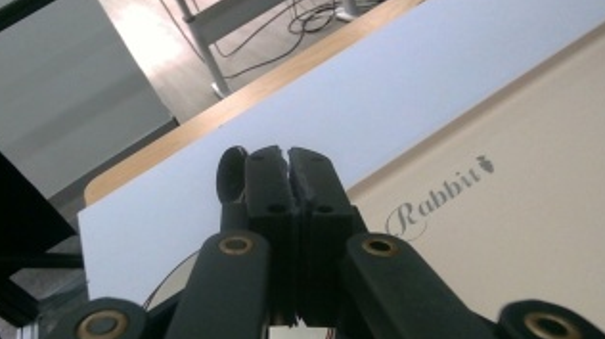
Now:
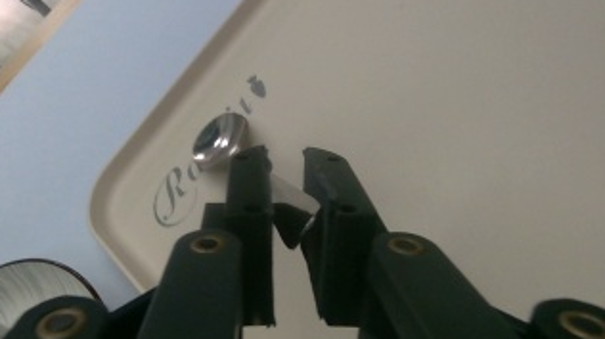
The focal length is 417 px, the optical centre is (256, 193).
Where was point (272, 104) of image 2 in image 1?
[500, 179]
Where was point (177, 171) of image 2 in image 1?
[408, 205]
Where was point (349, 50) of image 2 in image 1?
[574, 157]
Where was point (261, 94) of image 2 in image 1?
[489, 170]
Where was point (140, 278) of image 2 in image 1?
hidden
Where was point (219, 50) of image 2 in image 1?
[453, 131]
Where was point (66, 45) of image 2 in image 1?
[301, 95]
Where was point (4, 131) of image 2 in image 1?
[240, 142]
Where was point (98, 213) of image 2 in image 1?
hidden
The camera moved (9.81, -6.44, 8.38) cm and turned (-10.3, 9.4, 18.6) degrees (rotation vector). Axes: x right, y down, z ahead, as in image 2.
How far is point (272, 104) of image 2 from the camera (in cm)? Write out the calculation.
Match in image 1: (500, 179)
Lens distortion: small
Without the rotation = (500, 179) rotated by (10.3, -9.4, -18.6) degrees = (396, 43)
Parallax in x = 396 − 272 = 124 px
Pixels from centre = 396 − 256 = 140 px
Depth = (focal length × move right − pixels from centre × move ahead) ÷ parallax = (417 × 9.81 − 140 × 8.38) ÷ 124 = (4090.77 − 1173.2) ÷ 124 = 2917.57 ÷ 124 = 23.5 cm
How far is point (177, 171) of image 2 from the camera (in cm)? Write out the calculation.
Match in image 1: (408, 205)
Lens distortion: small
Without the rotation = (408, 205) rotated by (10.3, -9.4, -18.6) degrees = (322, 94)
Parallax in x = 322 − 177 = 145 px
Pixels from centre = 322 − 256 = 66 px
Depth = (focal length × move right − pixels from centre × move ahead) ÷ parallax = (417 × 9.81 − 66 × 8.38) ÷ 145 = (4090.77 − 553.08) ÷ 145 = 3537.69 ÷ 145 = 24.4 cm
